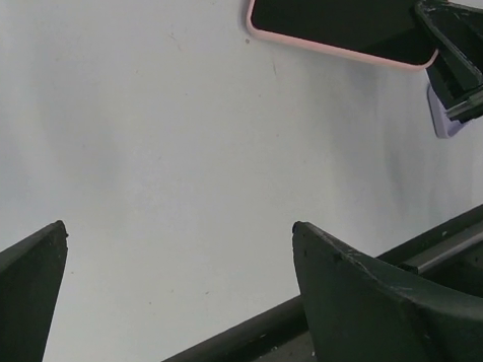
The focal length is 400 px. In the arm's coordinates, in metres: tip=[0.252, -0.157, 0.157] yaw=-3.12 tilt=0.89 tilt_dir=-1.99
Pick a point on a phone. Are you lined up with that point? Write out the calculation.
Phone: pixel (347, 5)
Going straight down, the gripper lands at: (82, 192)
Error right in the picture ≈ 0.202 m
Error up in the picture ≈ 0.144 m
Picture right, in the arm's axes = (cos(yaw), sin(yaw)) = (cos(-3.12), sin(-3.12)) = (-1.000, -0.022)
Picture up, in the arm's axes = (-sin(yaw), cos(yaw)) = (0.022, -1.000)
Move = error right * picture right + error up * picture up = 0.202 * (-1.000, -0.022) + 0.144 * (0.022, -1.000) = (-0.199, -0.148) m
Goal = tip + move = (0.252, -0.157) + (-0.199, -0.148) = (0.053, -0.305) m
Distance to move = sqrt((-0.199)^2 + (-0.148)^2) = 0.248 m
Lined up (within 0.02 m)? 0.248 >= 0.02, so no
